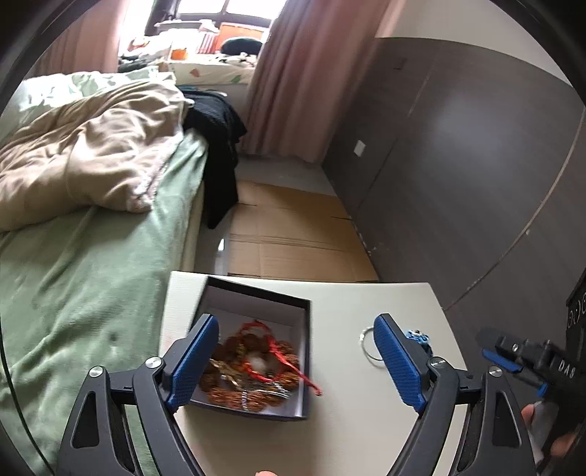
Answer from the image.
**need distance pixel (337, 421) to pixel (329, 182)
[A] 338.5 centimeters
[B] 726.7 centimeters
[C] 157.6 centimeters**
[C]

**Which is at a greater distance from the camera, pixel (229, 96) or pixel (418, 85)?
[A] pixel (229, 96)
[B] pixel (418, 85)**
[A]

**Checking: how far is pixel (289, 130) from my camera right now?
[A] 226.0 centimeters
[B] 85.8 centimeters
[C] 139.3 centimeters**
[C]

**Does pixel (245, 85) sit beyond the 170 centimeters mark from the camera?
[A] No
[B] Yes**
[A]

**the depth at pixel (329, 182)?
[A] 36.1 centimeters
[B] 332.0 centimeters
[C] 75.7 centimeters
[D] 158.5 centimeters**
[D]

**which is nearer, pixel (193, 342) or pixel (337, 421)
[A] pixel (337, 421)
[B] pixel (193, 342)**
[B]

